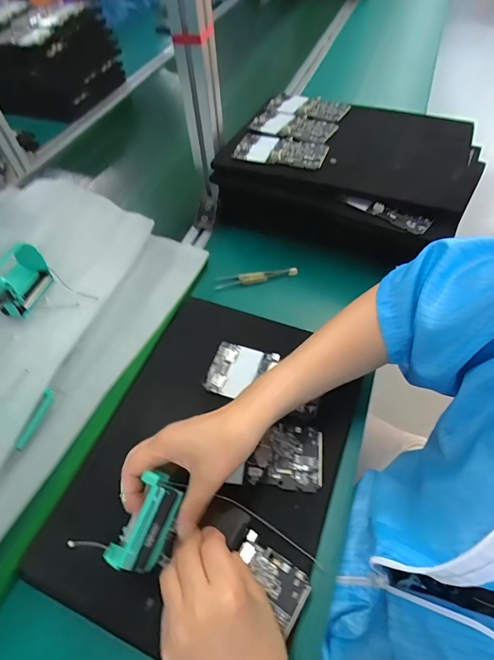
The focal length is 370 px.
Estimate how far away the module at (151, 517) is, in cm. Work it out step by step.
Edge pixels: (176, 467), (124, 571)
Actual size across the view ≈ 9.2 cm
Apparent size = √((176 − 124)² + (571 − 467)²) = 116 px
Distance from the camera = focal length × actual size / apparent size = 370 × 9.2 / 116 = 29.3 cm
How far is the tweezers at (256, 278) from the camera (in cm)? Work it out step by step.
Edge pixels: (216, 284), (298, 272)
Actual size across the view ≈ 12.6 cm
Apparent size = √((298 − 216)² + (284 − 272)²) = 83 px
Distance from the camera = focal length × actual size / apparent size = 370 × 12.6 / 83 = 56.2 cm
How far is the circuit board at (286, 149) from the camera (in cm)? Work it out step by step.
Edge pixels: (236, 145), (325, 158)
Actual size across the view ≈ 13.2 cm
Apparent size = √((325 − 236)² + (158 − 145)²) = 90 px
Distance from the camera = focal length × actual size / apparent size = 370 × 13.2 / 90 = 54.3 cm
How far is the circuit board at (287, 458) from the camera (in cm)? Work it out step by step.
Edge pixels: (244, 465), (322, 465)
Actual size across the view ≈ 8.1 cm
Apparent size = 322 − 244 = 78 px
Distance from the camera = focal length × actual size / apparent size = 370 × 8.1 / 78 = 38.4 cm
